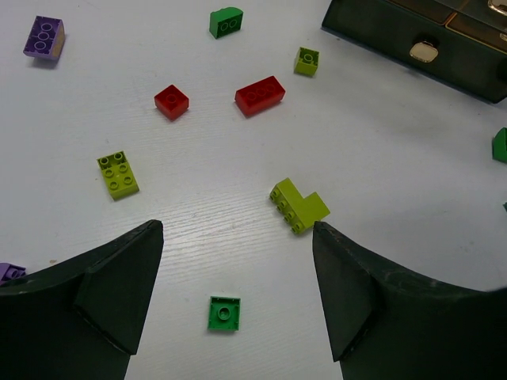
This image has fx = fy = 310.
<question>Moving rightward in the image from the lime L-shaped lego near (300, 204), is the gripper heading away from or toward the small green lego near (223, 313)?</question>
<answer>Away from</answer>
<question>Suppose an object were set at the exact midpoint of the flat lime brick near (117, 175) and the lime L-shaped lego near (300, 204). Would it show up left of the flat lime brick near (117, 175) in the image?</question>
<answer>No</answer>
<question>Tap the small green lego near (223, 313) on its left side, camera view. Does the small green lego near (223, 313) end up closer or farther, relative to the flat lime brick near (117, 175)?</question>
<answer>Farther</answer>
